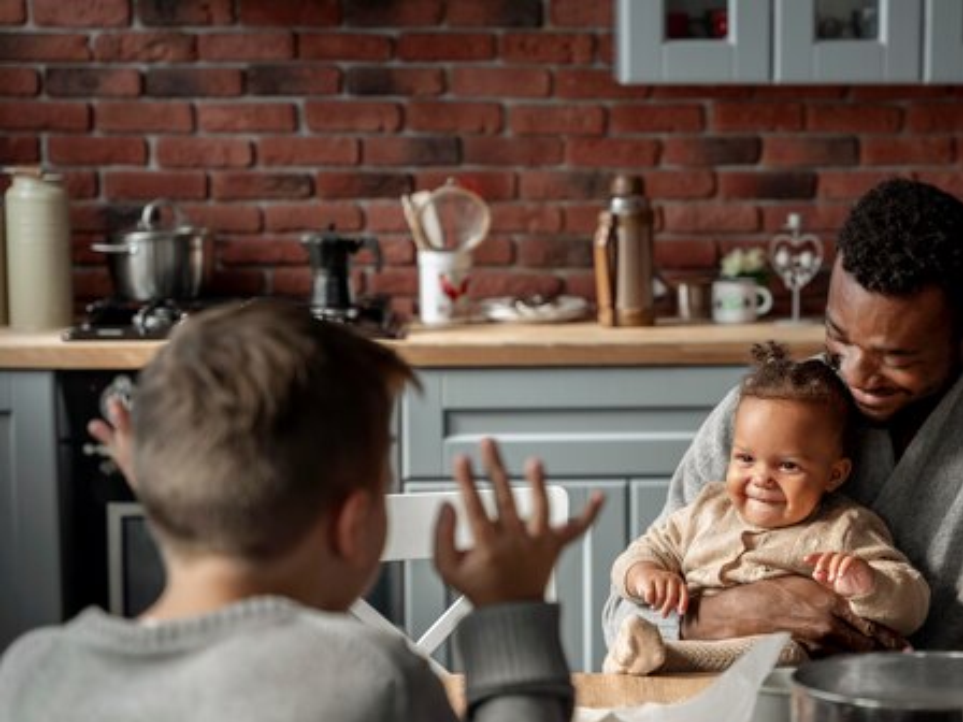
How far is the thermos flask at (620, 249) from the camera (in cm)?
410.5
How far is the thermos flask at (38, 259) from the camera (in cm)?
411.3
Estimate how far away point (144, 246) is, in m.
4.08
